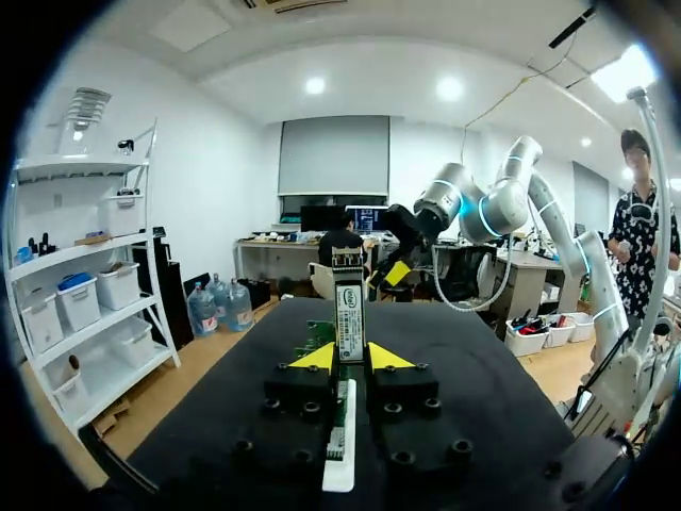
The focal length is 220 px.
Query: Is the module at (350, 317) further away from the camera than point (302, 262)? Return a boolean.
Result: False
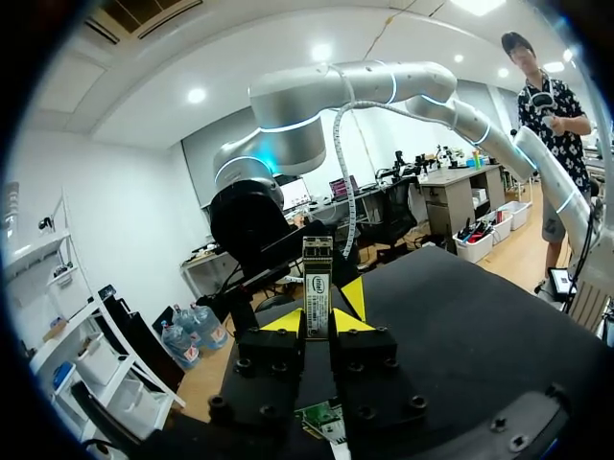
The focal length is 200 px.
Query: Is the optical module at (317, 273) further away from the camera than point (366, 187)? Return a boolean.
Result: False
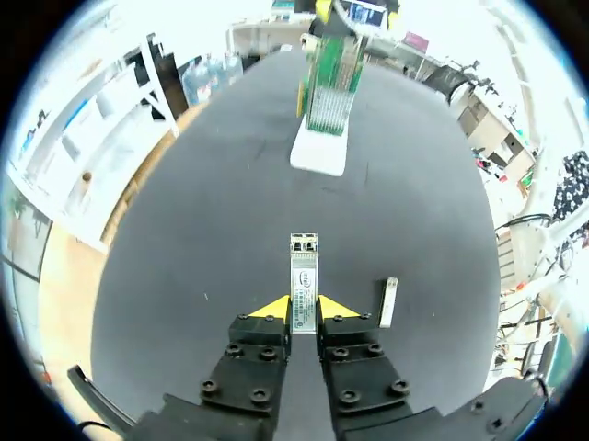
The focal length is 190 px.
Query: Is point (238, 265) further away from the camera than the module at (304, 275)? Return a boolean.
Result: True
